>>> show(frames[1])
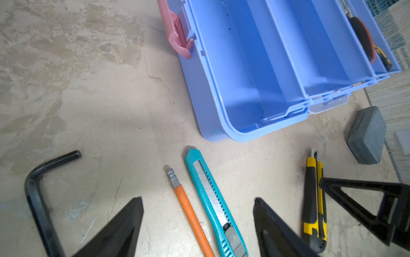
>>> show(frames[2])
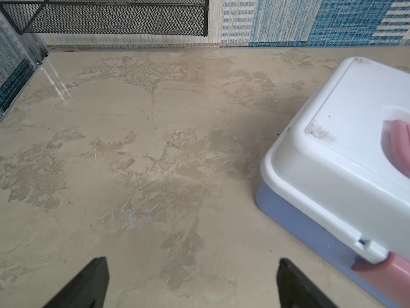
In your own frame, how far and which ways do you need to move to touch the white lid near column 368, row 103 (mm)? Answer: Right by 147 mm, up by 47 mm, forward by 102 mm.
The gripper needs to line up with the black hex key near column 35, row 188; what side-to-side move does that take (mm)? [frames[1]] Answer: Left by 145 mm.
